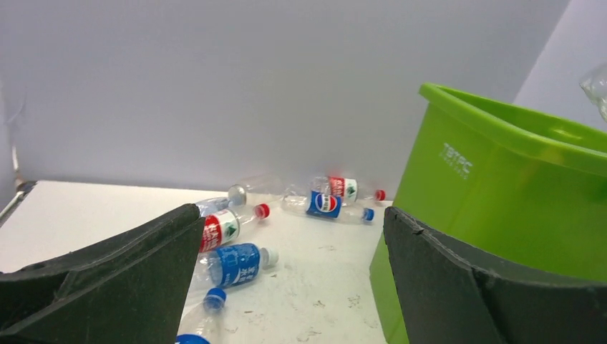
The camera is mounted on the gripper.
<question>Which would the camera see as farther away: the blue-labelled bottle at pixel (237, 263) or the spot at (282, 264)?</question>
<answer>spot at (282, 264)</answer>
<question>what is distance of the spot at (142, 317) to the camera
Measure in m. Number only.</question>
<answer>0.094</answer>
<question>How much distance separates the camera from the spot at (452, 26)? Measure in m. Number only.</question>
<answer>0.728</answer>
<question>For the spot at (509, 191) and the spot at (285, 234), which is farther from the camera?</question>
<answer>spot at (285, 234)</answer>
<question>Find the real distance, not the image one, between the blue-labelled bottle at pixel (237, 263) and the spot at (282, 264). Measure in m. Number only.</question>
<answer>0.126</answer>
